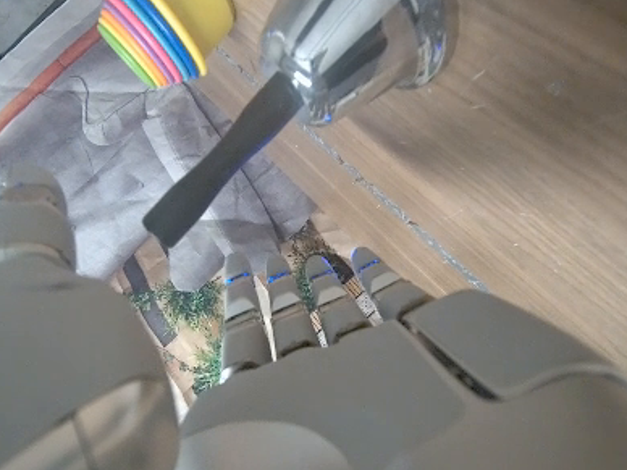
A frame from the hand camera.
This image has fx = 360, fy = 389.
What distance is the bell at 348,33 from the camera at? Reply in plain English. From the viewpoint of this photo, the bell at 348,33 is 4.6 in away.
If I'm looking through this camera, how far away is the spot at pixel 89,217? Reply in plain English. The camera is separated from the spot at pixel 89,217 by 26.7 in.
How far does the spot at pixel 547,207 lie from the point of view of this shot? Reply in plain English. The distance between the camera and the spot at pixel 547,207 comes out to 6.6 in.
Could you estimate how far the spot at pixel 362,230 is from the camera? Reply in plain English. The spot at pixel 362,230 lies at roughly 18.5 in from the camera.
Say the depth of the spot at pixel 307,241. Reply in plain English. The spot at pixel 307,241 lies at roughly 23.4 in from the camera.
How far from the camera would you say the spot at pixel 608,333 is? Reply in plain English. From the viewpoint of this photo, the spot at pixel 608,333 is 7.9 in away.
